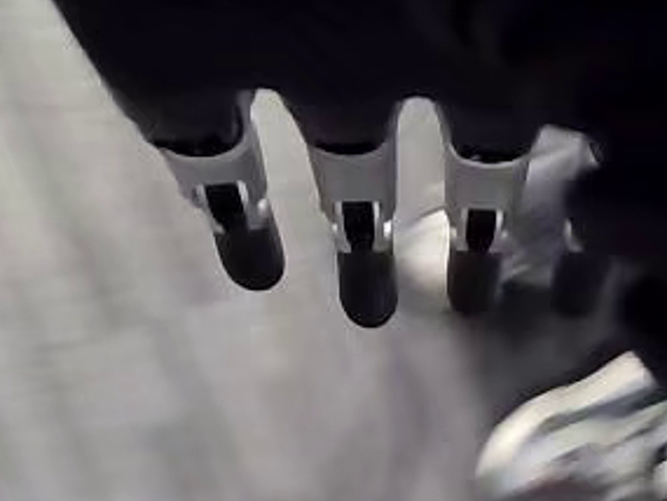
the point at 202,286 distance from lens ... 59.9 cm.
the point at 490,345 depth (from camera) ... 65.9 cm.
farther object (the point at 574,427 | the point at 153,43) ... The point at 574,427.
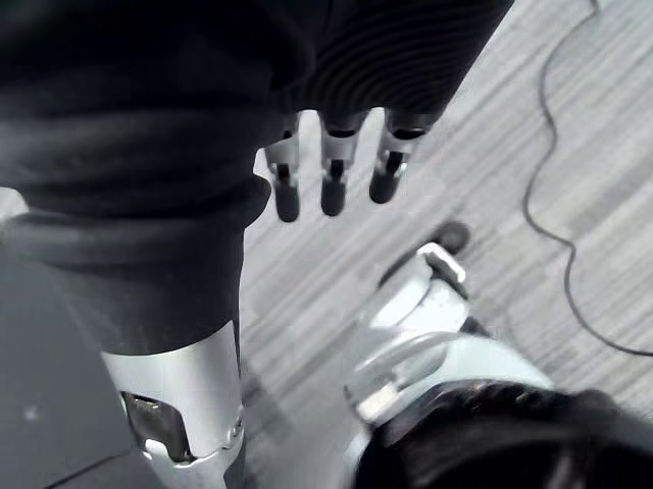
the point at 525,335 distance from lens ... 54.0 cm.
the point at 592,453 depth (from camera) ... 15.6 cm.
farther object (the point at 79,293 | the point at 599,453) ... The point at 599,453.
